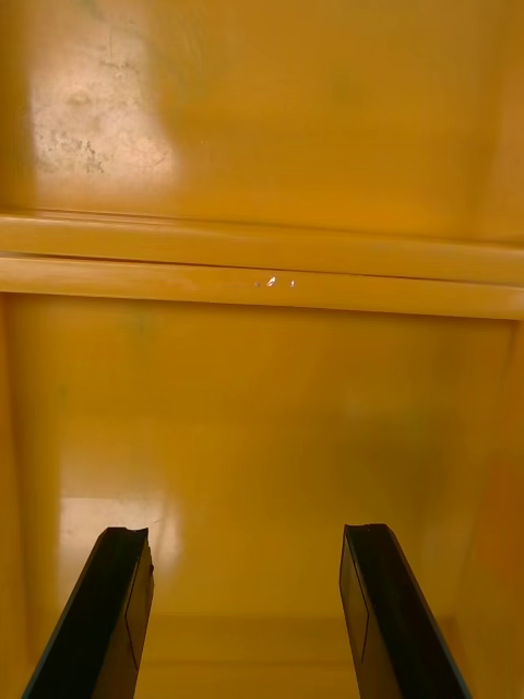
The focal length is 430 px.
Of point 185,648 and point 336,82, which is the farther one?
point 185,648

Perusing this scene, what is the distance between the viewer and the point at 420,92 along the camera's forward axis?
0.740 ft

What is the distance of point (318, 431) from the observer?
10.52 inches

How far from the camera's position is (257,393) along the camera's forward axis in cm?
26.0

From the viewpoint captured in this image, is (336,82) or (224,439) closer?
(336,82)

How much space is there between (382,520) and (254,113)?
26.1 centimetres

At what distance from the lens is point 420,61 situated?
8.75 inches

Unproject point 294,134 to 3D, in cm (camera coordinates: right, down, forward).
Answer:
(2.3, -10.9, 22.8)

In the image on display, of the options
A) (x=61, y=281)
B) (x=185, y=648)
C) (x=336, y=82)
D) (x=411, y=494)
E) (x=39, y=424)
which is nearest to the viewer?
(x=61, y=281)

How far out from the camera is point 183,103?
22.2 centimetres

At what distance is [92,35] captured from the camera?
8.40 inches

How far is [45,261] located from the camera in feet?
0.579

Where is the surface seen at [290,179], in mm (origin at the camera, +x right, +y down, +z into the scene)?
(21, -87, 233)

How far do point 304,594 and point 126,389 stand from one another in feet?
0.618

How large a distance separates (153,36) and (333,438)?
24.4 centimetres

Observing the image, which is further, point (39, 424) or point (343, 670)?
point (343, 670)

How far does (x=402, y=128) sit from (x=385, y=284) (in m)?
0.103

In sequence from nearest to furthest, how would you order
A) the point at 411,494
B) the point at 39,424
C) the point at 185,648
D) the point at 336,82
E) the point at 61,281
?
the point at 61,281, the point at 336,82, the point at 39,424, the point at 411,494, the point at 185,648

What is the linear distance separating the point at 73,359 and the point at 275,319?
12.1cm

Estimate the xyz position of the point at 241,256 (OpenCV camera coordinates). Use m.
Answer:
(-0.004, -0.035, 0.180)

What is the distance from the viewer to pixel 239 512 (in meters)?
0.278

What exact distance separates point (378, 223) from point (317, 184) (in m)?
0.041

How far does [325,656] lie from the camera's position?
307mm
